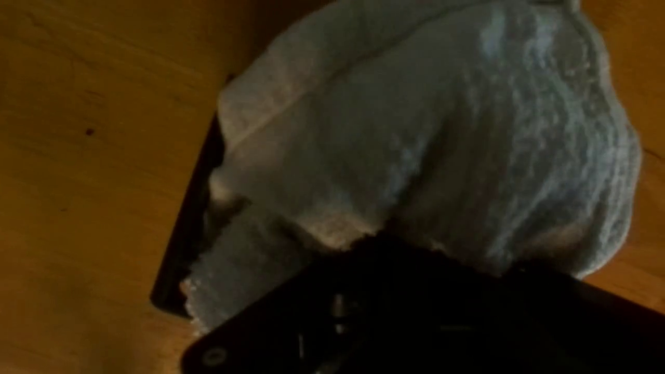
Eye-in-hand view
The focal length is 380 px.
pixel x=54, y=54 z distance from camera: 23.0cm
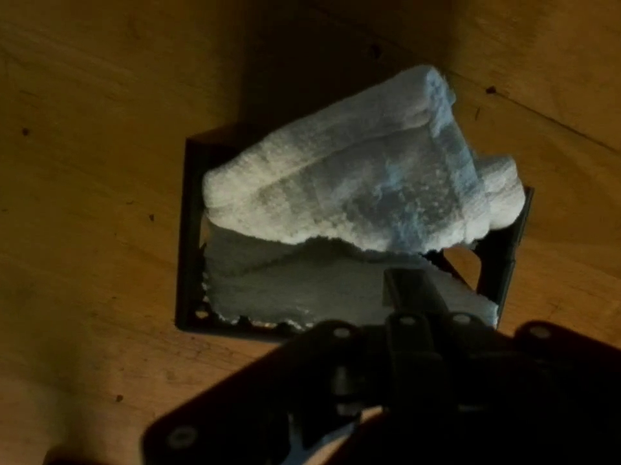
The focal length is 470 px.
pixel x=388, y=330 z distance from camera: 12.2cm
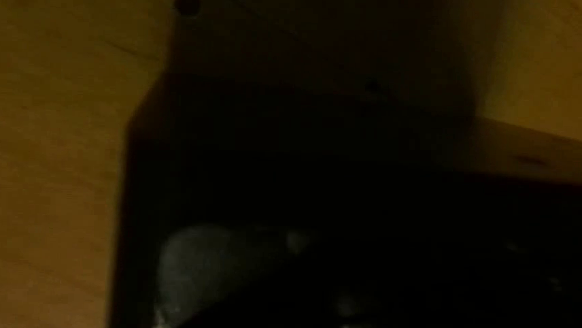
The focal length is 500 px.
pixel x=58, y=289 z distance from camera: 19.8cm
